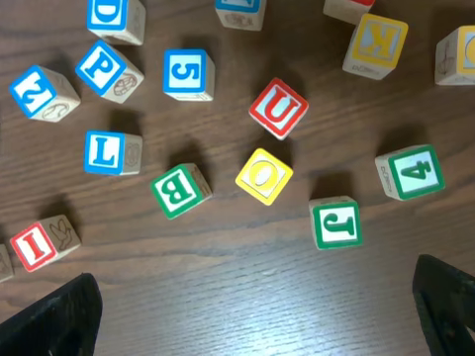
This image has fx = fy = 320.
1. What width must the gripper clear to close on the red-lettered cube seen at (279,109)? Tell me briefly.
For the red-lettered cube seen at (279,109), the width is 0.031 metres.
